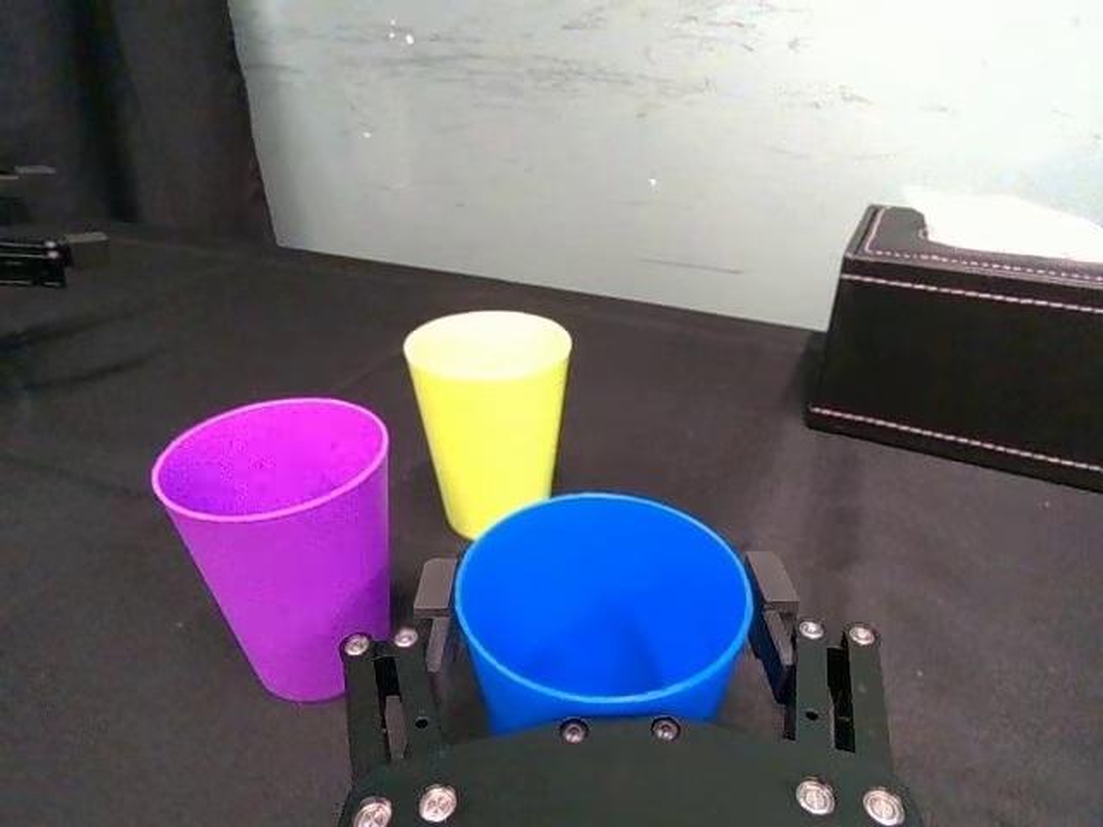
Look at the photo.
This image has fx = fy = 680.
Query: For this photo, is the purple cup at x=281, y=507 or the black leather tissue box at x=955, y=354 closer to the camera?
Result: purple cup
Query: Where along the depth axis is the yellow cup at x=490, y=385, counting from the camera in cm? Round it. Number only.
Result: 23
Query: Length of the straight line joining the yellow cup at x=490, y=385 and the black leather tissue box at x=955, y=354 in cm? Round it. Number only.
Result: 22
